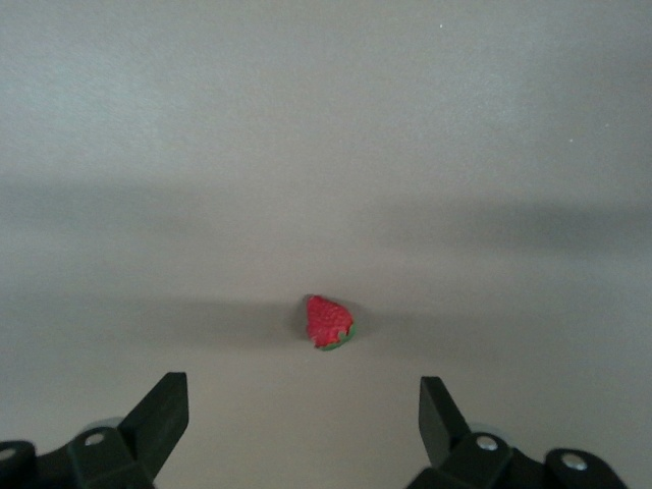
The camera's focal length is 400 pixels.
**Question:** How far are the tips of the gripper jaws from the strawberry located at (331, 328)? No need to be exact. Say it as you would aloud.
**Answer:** three inches

